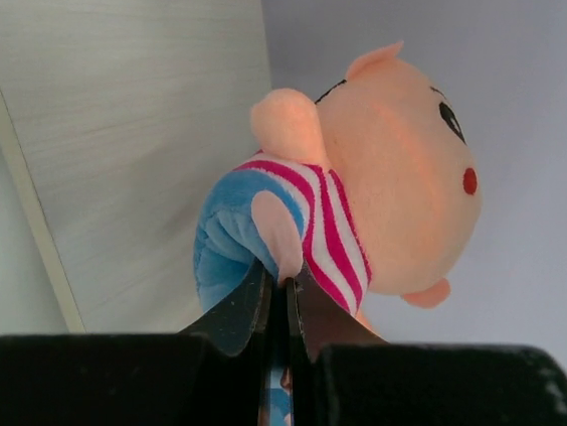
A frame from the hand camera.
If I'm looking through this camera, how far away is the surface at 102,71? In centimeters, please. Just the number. 18.9
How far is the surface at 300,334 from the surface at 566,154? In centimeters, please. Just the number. 38.4
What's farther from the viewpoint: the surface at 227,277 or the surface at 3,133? surface at 3,133
